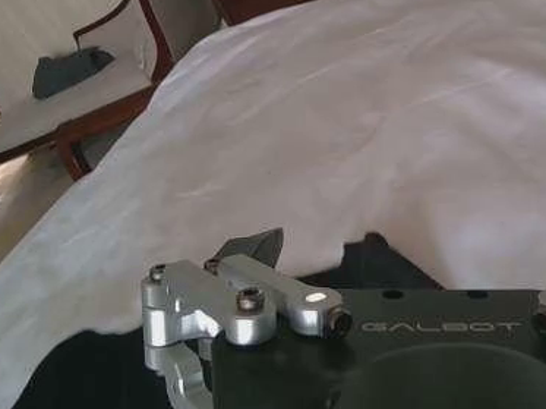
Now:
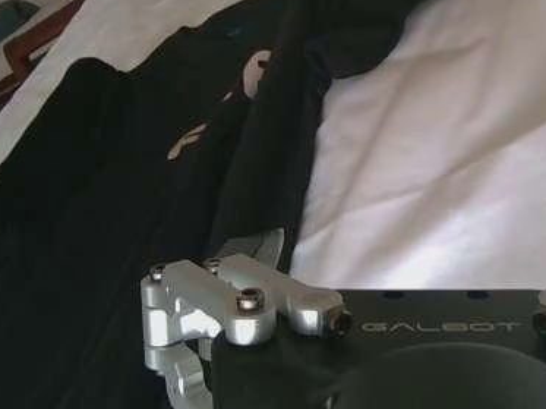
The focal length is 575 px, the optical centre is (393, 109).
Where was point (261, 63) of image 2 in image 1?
out of view
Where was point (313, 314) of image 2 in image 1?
moved
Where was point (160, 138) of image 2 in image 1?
out of view
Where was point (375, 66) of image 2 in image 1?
out of view
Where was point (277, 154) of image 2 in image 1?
out of view
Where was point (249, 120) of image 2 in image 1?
out of view
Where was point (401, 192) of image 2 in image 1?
out of view
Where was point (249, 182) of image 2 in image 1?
out of view
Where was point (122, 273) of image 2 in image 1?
out of view
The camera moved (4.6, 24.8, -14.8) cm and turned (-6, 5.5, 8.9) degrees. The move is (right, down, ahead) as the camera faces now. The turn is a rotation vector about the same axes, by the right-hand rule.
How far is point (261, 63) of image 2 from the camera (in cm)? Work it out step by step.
Same point in image 1: out of view, so can't triangulate
Estimated depth ~ 52.3 cm
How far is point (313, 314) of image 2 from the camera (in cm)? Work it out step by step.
Same point in image 1: it moved, so can't triangulate
Estimated depth ~ 12.1 cm
